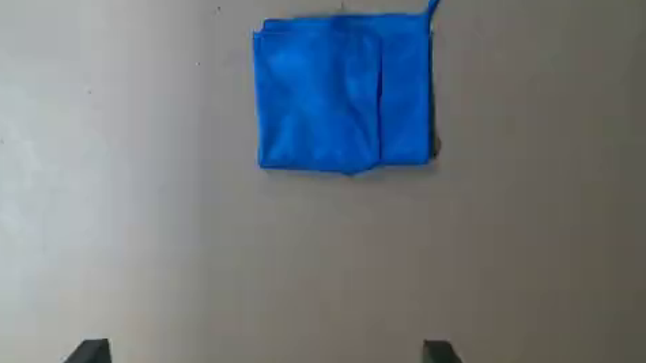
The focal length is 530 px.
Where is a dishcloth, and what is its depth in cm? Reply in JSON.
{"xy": [344, 93], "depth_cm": 50.8}
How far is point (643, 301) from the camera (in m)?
0.542
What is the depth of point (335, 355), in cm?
57.0
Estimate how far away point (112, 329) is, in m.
0.577
